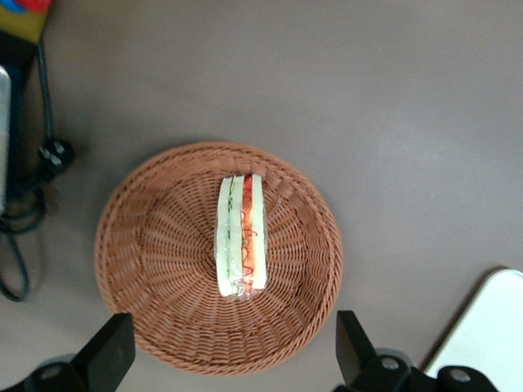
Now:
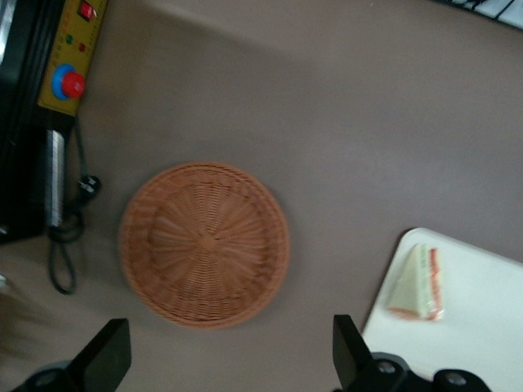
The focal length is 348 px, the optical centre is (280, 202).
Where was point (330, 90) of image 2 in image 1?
[429, 58]
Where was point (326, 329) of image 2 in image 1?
hidden
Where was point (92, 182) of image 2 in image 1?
[60, 149]
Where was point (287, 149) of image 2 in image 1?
[353, 137]
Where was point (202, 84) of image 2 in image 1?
[241, 20]
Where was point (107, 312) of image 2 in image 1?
[72, 329]
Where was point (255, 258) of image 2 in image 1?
[287, 283]
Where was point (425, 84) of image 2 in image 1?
out of view
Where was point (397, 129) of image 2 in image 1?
[513, 128]
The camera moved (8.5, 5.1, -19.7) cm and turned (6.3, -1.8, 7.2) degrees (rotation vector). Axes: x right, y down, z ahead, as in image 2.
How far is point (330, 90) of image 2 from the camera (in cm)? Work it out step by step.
Same point in image 1: (429, 58)
Lens distortion: small
Corrected for the turn = (429, 58) rotated by (-6.3, 1.8, -7.2) degrees = (419, 82)
Disparity in x = 419 - 330 = 89 px
Pixels from centre = 419 - 280 = 139 px
Depth = (focal length × move right - pixels from centre × move ahead) / disparity = (348 × 8.5 - 139 × (-19.7)) / 89 = (2958 - (-2738.3)) / 89 = 5696.3 / 89 = 64.0 cm
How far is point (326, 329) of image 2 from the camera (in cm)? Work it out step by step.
Same point in image 1: hidden, so can't triangulate
Depth by eye ≈ 66.5 cm
